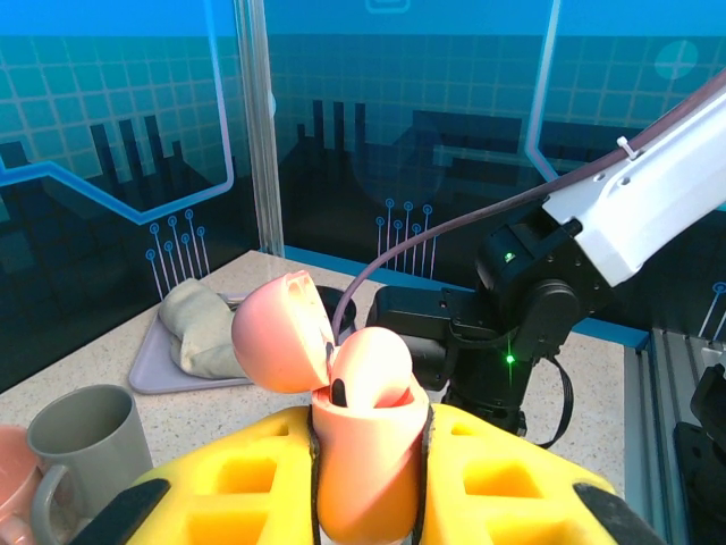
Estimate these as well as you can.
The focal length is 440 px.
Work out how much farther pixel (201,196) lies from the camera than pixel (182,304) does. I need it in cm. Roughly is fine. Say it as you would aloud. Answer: Thirteen centimetres
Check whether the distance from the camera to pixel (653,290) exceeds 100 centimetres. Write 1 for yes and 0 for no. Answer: 0
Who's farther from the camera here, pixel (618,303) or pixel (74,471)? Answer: Pixel (618,303)
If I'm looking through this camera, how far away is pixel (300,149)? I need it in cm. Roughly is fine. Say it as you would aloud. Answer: Eighty-six centimetres
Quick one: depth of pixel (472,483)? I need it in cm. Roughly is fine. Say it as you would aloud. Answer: Seven centimetres
